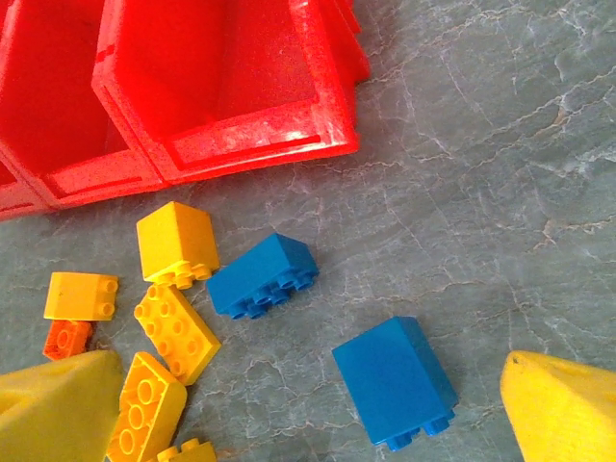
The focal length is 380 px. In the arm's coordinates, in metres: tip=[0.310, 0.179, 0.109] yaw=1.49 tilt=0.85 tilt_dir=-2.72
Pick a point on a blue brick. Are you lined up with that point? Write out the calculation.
Blue brick: at (402, 394)
Going straight down, the gripper lands at: (389, 355)
Offset right in the picture: about 0.004 m
Offset up in the picture: about -0.014 m
Picture right, in the arm's axes = (cos(yaw), sin(yaw)) = (cos(1.49), sin(1.49)) = (0.081, 0.997)
Picture up, in the arm's axes = (-sin(yaw), cos(yaw)) = (-0.997, 0.081)
Move = offset right * picture right + offset up * picture up = 0.004 * (0.081, 0.997) + (-0.014) * (-0.997, 0.081) = (0.014, 0.003) m
New position = tip + move = (0.310, 0.179) + (0.014, 0.003) = (0.324, 0.182) m
Length of the move = sqrt(0.014^2 + 0.003^2) = 0.014 m
Lined up (within 0.02 m)? 0.014 < 0.02, so yes
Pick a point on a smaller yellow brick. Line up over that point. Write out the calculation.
Smaller yellow brick: at (78, 295)
Going straight down, the gripper lands at: (389, 355)
Offset right in the picture: about -0.217 m
Offset up in the picture: about 0.033 m
Picture right, in the arm's axes = (cos(yaw), sin(yaw)) = (cos(1.49), sin(1.49)) = (0.081, 0.997)
Picture up, in the arm's axes = (-sin(yaw), cos(yaw)) = (-0.997, 0.081)
Move = offset right * picture right + offset up * picture up = -0.217 * (0.081, 0.997) + 0.033 * (-0.997, 0.081) = (-0.050, -0.214) m
New position = tip + move = (0.310, 0.179) + (-0.050, -0.214) = (0.260, -0.035) m
Length of the move = sqrt((-0.050)^2 + (-0.214)^2) = 0.220 m
Lined up before the move (within 0.02 m)? 0.220 >= 0.02, so no
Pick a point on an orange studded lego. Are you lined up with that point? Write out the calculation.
Orange studded lego: at (180, 336)
Going straight down, the gripper lands at: (389, 355)
Offset right in the picture: about -0.133 m
Offset up in the picture: about 0.006 m
Picture right, in the arm's axes = (cos(yaw), sin(yaw)) = (cos(1.49), sin(1.49)) = (0.081, 0.997)
Picture up, in the arm's axes = (-sin(yaw), cos(yaw)) = (-0.997, 0.081)
Move = offset right * picture right + offset up * picture up = -0.133 * (0.081, 0.997) + 0.006 * (-0.997, 0.081) = (-0.017, -0.132) m
New position = tip + move = (0.310, 0.179) + (-0.017, -0.132) = (0.293, 0.047) m
Length of the move = sqrt((-0.017)^2 + (-0.132)^2) = 0.133 m
Lined up (within 0.02 m)? 0.133 >= 0.02, so no
